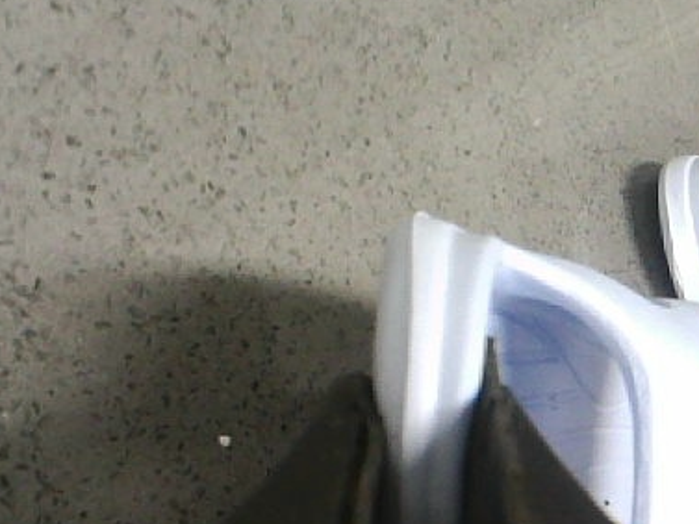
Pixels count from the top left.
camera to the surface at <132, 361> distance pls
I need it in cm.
roughly 19.9 cm
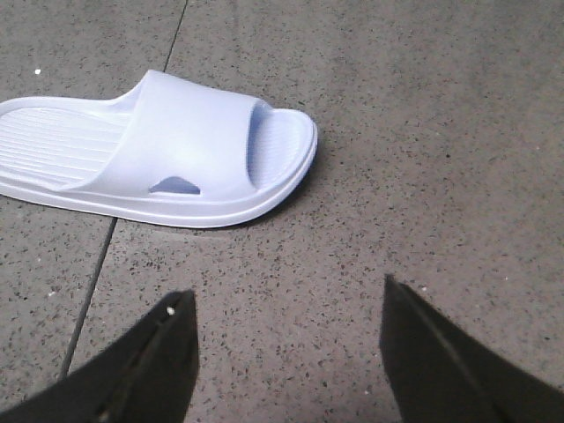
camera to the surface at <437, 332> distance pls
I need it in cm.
roughly 8.6 cm
